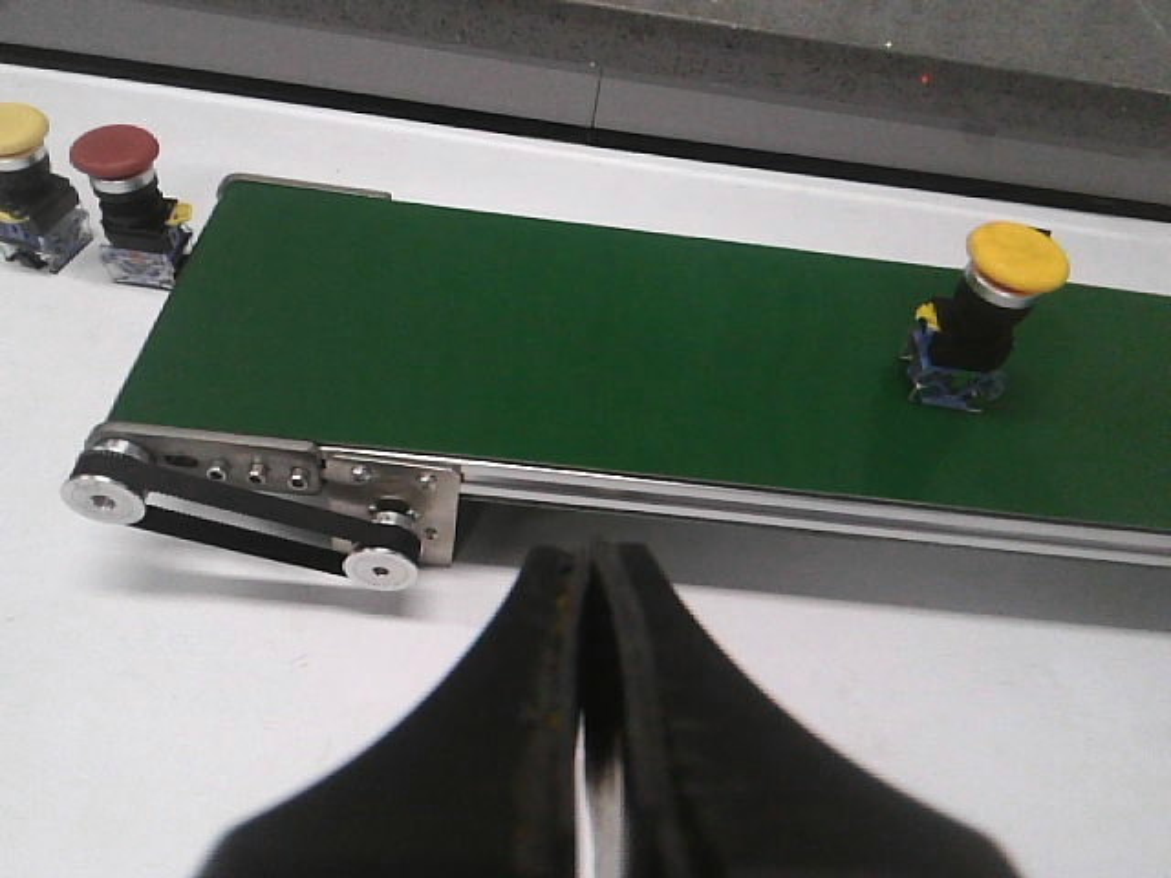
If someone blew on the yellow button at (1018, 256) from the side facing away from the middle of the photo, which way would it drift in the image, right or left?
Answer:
left
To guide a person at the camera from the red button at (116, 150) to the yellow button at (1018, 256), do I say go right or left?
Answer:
right
